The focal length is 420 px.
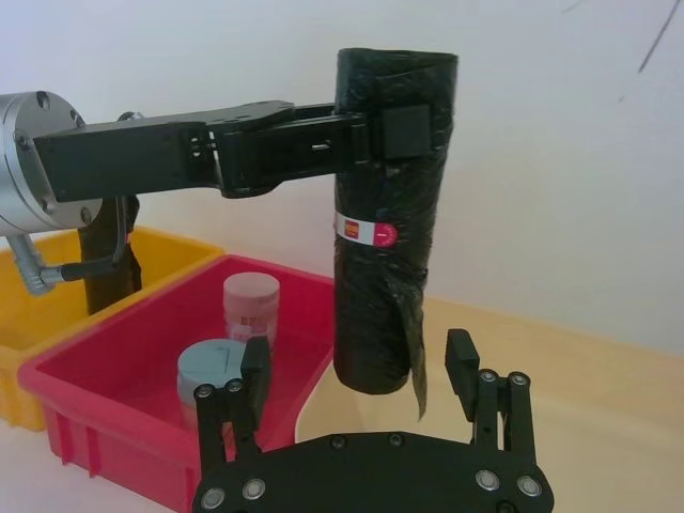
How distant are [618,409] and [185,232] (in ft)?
1.74

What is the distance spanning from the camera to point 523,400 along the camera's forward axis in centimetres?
14.1

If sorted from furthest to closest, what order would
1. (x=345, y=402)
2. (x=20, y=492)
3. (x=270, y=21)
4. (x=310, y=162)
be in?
(x=270, y=21), (x=345, y=402), (x=20, y=492), (x=310, y=162)

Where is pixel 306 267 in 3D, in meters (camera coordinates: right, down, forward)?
(-0.047, 0.014, 0.523)

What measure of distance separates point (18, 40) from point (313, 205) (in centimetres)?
46.2

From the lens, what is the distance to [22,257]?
182mm

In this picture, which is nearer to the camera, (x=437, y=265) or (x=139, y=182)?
(x=139, y=182)

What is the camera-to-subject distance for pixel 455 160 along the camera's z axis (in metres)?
0.42

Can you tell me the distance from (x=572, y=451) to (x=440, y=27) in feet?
1.27

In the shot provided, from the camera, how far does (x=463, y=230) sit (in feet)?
1.47

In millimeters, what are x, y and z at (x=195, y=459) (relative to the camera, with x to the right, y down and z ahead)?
(-77, 105, 216)

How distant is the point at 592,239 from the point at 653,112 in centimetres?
12.0

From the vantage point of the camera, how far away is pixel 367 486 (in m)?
0.10

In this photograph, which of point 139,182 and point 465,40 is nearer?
point 139,182

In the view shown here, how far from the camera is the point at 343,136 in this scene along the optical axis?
0.470 feet

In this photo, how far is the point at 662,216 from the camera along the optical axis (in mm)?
377

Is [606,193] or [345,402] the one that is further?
[606,193]

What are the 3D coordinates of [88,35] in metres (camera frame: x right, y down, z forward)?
(-0.316, -0.273, 0.514)

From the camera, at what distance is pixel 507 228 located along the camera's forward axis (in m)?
0.43

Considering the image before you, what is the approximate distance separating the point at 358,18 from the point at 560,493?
17.31 inches

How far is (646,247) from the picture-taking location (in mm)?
390

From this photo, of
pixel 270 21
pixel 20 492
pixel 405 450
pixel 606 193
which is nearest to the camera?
pixel 405 450

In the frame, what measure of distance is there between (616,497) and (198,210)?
1.702ft
